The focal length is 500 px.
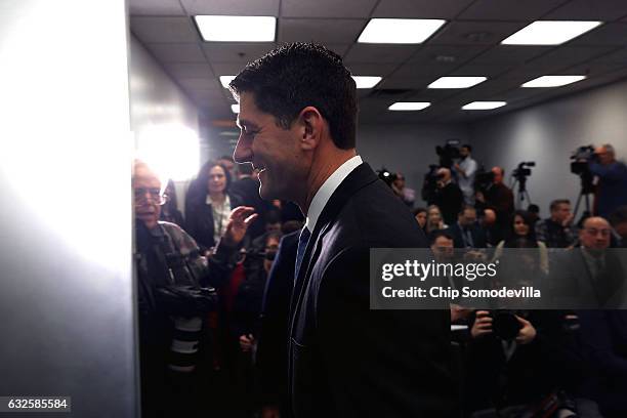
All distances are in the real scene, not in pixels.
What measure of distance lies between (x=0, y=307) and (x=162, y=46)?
3.10 metres

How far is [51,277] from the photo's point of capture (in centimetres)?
171

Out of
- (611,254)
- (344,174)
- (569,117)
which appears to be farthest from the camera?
(569,117)

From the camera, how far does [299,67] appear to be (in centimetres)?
78

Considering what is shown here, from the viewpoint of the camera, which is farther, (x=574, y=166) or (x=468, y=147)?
(x=468, y=147)

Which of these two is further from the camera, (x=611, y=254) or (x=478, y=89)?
(x=478, y=89)

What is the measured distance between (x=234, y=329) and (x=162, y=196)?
31.5 inches

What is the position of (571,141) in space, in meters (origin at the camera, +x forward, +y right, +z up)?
(7.18, 3.70, 0.96)

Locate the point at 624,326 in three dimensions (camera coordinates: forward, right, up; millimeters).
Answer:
(2057, 1278, -482)

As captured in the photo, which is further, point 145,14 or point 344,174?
point 145,14

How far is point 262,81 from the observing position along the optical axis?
802mm

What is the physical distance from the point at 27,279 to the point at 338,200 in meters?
1.41

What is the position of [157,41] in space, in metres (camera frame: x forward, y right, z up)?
(4.11, -1.28, 1.37)

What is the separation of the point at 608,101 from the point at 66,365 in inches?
271

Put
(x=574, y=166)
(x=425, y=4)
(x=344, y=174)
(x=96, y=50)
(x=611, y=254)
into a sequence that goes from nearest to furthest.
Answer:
(x=344, y=174) → (x=96, y=50) → (x=611, y=254) → (x=425, y=4) → (x=574, y=166)

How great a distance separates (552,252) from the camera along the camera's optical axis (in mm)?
3039

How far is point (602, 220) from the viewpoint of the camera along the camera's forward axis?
2.97m

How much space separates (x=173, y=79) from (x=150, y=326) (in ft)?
12.9

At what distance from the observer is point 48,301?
171 cm

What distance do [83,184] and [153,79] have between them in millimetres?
3049

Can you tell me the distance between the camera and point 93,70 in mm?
1689

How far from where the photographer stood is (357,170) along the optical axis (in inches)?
30.0

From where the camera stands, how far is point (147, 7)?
3381mm
